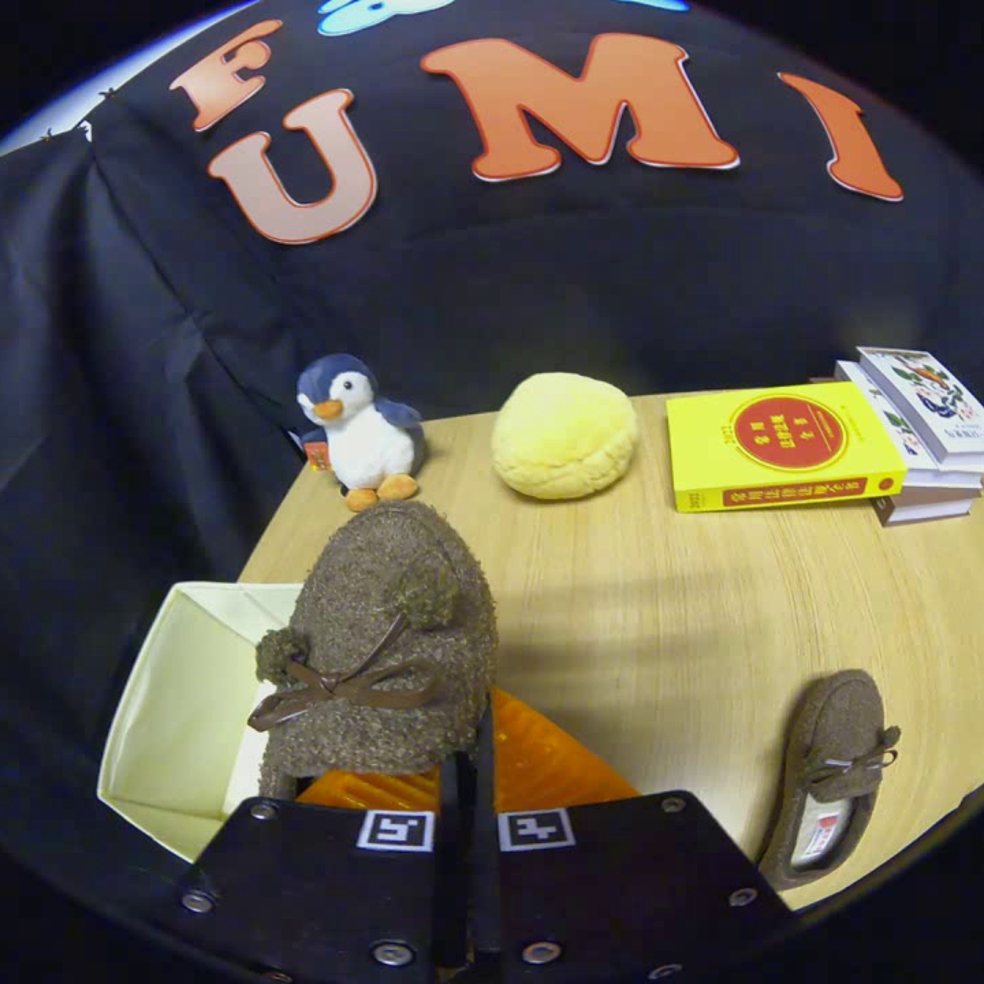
how wide would u say the yellow round cushion is
Measure in cm. Leave out the unit.
16.1
The storage box and the plush penguin: which of them is farther from the lens?
plush penguin
Determine whether the wooden tabletop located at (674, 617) or the yellow round cushion is closer to the camera.
wooden tabletop
